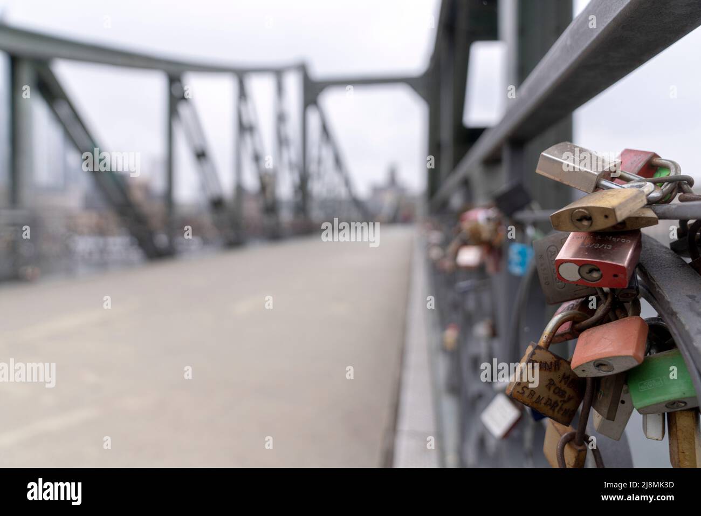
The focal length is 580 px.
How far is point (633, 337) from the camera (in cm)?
29.4
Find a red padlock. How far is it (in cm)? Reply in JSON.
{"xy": [599, 258], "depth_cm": 29.7}
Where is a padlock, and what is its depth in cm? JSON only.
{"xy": [548, 377], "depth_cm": 34.9}
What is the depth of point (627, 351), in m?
0.291
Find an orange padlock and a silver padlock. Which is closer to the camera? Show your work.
Orange padlock: at (610, 347), depth ≈ 29.7 cm
Silver padlock: at (577, 167), depth ≈ 33.7 cm
Comparison: 29.7 < 33.7
Closer: orange padlock
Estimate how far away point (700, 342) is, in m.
0.282
